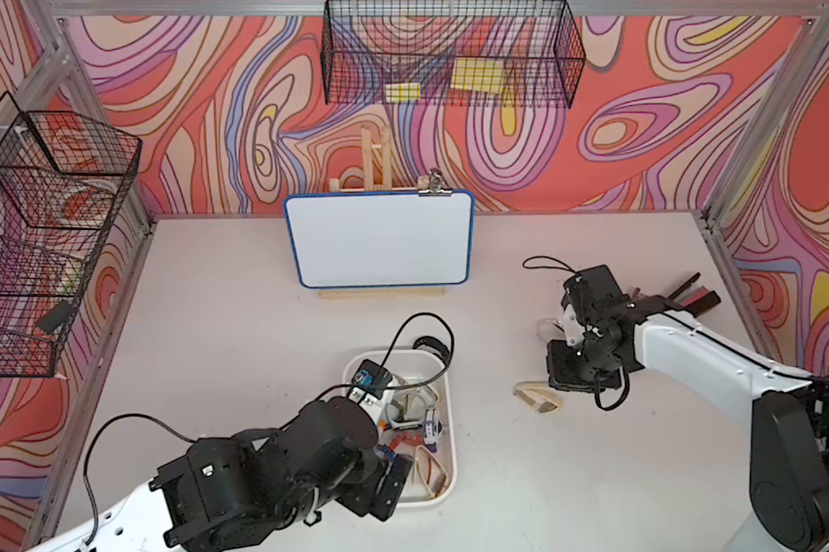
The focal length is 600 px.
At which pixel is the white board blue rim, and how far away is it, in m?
(358, 238), 0.985 m
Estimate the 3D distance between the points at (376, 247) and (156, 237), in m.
0.497
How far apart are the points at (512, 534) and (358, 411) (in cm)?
42.8
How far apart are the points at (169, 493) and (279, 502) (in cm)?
8.7
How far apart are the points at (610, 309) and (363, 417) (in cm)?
32.8
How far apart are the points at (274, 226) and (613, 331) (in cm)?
54.5
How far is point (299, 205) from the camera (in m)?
0.930
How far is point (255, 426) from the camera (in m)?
0.524
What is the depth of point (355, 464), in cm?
51.2
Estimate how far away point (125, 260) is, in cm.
121.1
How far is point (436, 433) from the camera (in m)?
0.891
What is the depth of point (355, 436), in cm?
50.5
